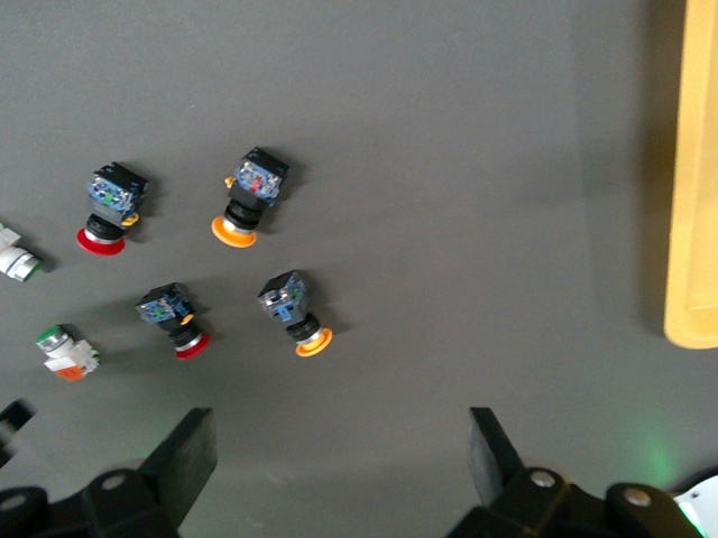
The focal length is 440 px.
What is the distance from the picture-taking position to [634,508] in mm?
91

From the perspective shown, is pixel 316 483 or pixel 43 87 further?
pixel 316 483

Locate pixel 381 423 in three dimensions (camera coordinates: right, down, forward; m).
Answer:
(0.025, 0.190, 0.540)

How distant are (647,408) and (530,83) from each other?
0.39m

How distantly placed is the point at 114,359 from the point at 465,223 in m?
0.44

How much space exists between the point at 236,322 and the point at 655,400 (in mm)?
469

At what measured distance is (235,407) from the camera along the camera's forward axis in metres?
0.55

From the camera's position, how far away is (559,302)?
414mm

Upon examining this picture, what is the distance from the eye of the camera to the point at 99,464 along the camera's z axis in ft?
2.17

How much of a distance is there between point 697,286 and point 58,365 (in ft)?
2.19

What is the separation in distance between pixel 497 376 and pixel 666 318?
0.562ft

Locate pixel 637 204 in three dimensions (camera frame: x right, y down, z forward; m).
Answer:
(0.224, -0.054, 0.350)

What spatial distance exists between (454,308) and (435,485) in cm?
32.0

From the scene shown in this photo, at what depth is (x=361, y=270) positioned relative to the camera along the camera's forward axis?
1.360 ft

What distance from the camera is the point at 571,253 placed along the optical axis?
38.3 cm

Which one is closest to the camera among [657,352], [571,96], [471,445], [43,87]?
[471,445]

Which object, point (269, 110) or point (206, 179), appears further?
point (206, 179)

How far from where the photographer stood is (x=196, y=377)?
52.5 cm

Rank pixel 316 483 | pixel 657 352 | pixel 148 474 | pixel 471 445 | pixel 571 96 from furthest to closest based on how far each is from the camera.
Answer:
1. pixel 316 483
2. pixel 657 352
3. pixel 571 96
4. pixel 471 445
5. pixel 148 474

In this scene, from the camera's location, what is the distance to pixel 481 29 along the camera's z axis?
293 mm

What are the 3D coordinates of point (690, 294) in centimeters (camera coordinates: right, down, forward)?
(29.9, 2.1, 39.1)

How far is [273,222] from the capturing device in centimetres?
39.4

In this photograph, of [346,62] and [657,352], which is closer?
[346,62]
